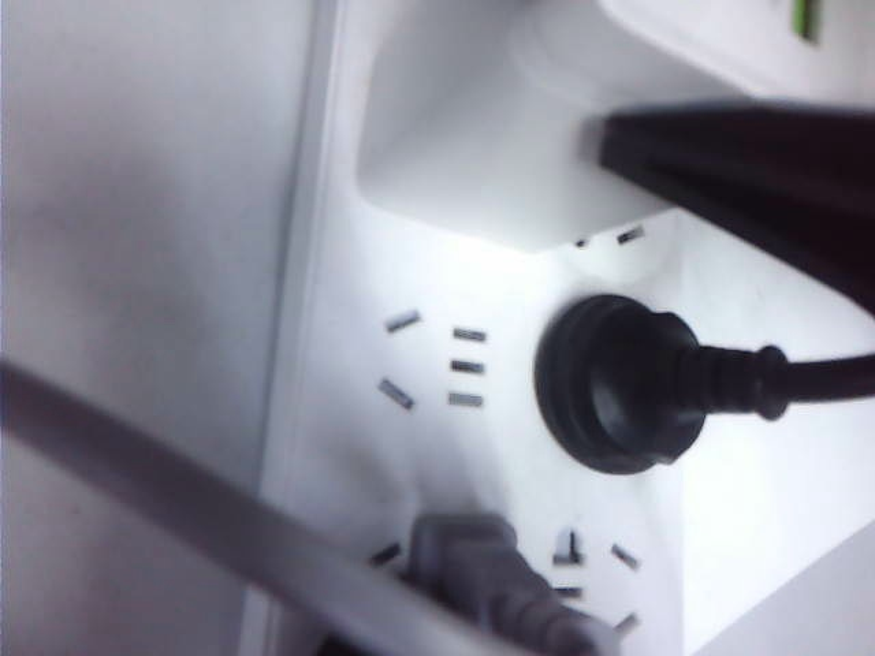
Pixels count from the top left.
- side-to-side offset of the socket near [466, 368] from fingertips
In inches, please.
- 0.5 in to the right
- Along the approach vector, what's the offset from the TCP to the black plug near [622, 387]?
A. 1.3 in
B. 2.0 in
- A. 1.3 in
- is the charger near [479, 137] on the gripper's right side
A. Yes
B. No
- A. Yes
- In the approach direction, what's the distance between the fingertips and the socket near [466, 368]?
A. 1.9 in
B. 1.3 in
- B. 1.3 in
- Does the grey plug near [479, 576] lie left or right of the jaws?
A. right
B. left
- A. right
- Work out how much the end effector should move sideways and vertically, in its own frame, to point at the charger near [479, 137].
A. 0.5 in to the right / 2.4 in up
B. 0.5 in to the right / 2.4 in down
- A. 0.5 in to the right / 2.4 in up
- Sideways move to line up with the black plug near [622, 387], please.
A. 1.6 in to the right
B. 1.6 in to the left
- A. 1.6 in to the right
